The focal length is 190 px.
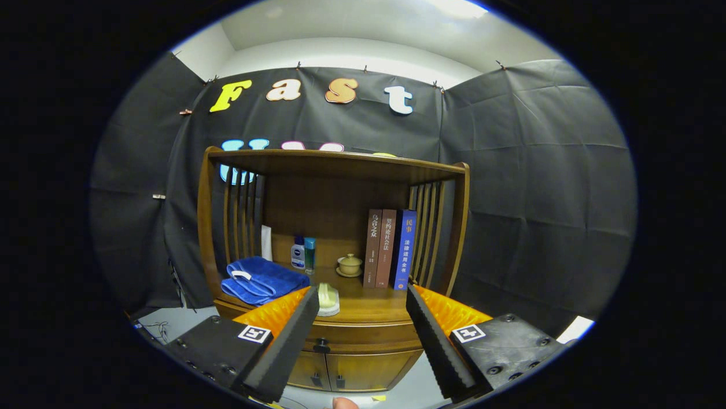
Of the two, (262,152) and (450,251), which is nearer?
(262,152)

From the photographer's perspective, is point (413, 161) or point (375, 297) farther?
point (375, 297)

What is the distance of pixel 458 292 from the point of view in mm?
853

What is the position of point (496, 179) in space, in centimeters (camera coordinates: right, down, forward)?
(65.3, -14.6, 75.6)

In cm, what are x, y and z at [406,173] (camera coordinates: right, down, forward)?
(10.4, -8.6, 44.2)

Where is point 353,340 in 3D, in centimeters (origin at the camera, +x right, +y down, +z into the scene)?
(-2.2, 33.2, 30.2)

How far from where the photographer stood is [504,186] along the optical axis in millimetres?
709

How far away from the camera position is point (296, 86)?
1011mm

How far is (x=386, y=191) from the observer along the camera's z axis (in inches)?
26.96

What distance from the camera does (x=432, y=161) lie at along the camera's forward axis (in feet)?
3.570

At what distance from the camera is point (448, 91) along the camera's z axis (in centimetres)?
115.2

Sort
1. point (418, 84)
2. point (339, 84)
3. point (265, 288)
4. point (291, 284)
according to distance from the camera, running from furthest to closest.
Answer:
point (418, 84)
point (339, 84)
point (291, 284)
point (265, 288)

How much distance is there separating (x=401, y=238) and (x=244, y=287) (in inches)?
17.00

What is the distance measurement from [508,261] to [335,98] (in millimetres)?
1420

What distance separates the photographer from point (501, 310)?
1.849 feet

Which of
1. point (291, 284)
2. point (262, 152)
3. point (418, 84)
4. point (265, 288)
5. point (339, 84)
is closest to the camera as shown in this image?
point (262, 152)

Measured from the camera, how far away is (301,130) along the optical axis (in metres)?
0.992

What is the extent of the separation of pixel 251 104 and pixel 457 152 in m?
1.387

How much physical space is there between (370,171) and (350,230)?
299 millimetres

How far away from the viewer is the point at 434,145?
110.5cm

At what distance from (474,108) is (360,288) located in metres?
1.309

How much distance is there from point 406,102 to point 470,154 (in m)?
0.604

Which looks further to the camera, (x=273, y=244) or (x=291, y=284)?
(x=273, y=244)
